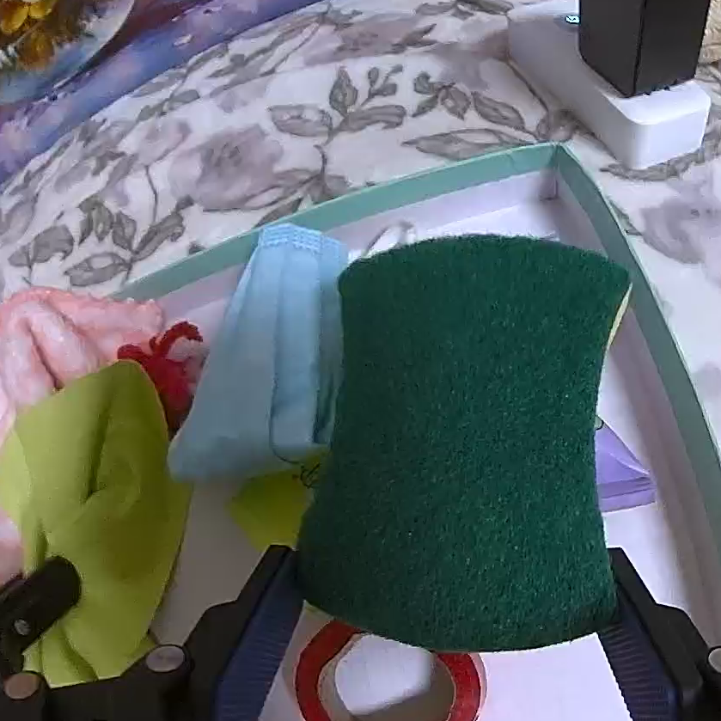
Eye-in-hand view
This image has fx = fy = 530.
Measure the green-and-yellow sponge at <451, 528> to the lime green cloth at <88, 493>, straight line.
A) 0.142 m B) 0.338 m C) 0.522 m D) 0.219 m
A)
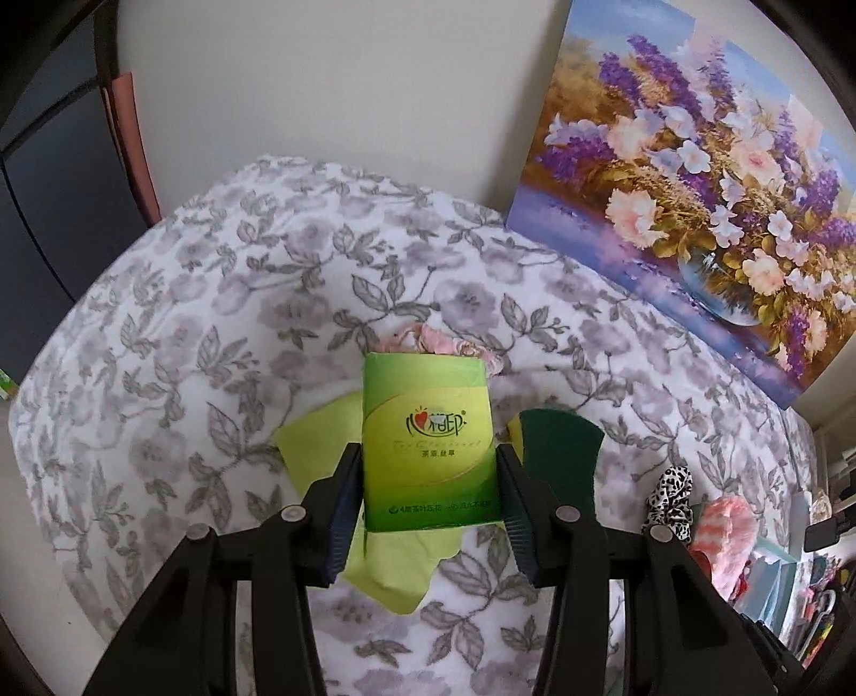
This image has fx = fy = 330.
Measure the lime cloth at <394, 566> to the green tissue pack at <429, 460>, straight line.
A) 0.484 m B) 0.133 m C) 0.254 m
B)
